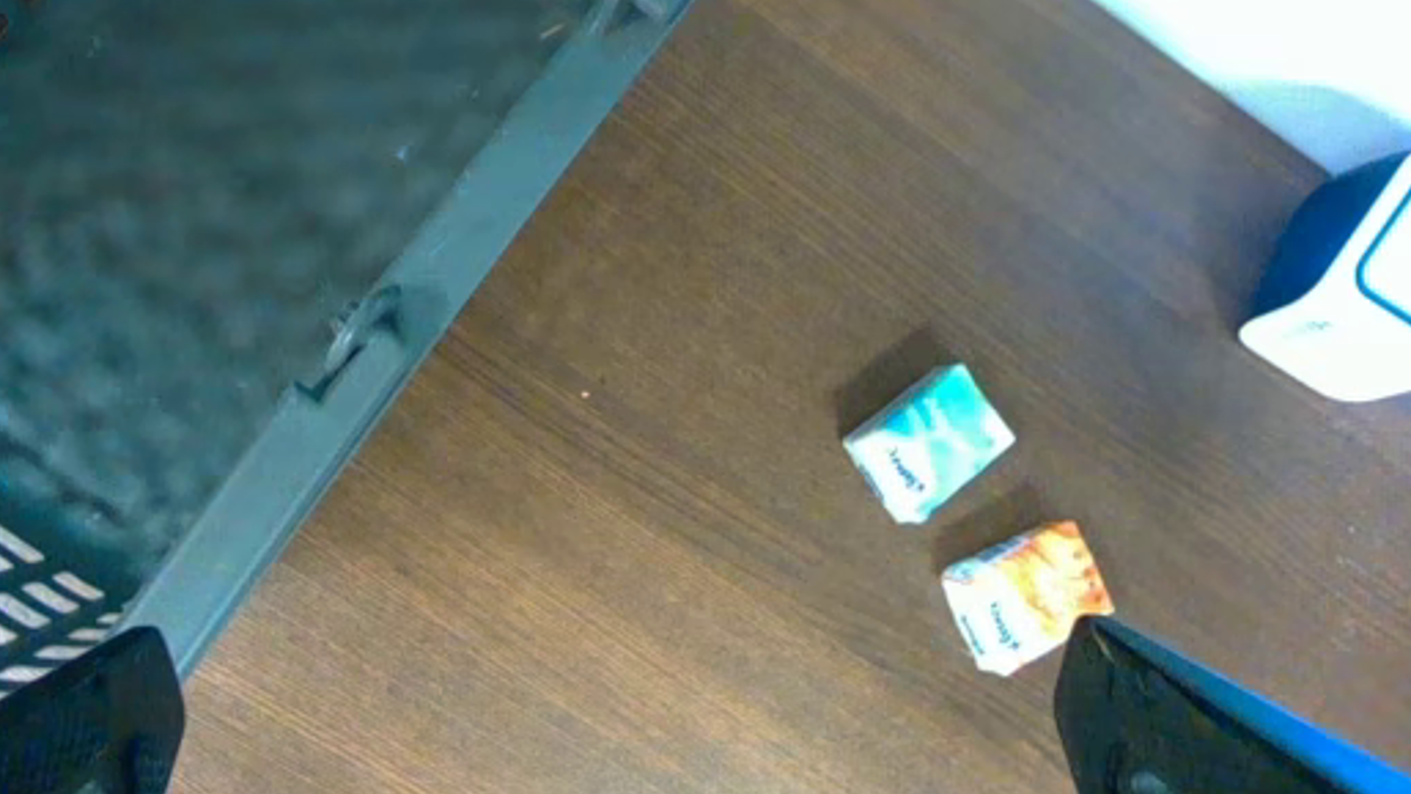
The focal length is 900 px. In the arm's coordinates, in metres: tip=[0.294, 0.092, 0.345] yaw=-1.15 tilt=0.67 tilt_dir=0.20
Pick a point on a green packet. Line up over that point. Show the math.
Green packet: pixel (937, 435)
Going straight down, the gripper lands at: (500, 557)
Error right in the picture ≈ 0.221 m
Error up in the picture ≈ 0.063 m
Picture right, in the arm's axes = (cos(yaw), sin(yaw)) = (cos(-1.15), sin(-1.15)) = (0.408, -0.913)
Picture up, in the arm's axes = (-sin(yaw), cos(yaw)) = (0.913, 0.408)
Move = error right × picture right + error up × picture up = 0.221 × (0.408, -0.913) + 0.063 × (0.913, 0.408) = (0.148, -0.176) m
Target = tip + move = (0.294, 0.092) + (0.148, -0.176) = (0.442, -0.084) m
Distance to move = √(0.148² + (-0.176)²) = 0.230 m
Lined up to begin with (within 0.02 m)? 0.230 ≥ 0.02, so no
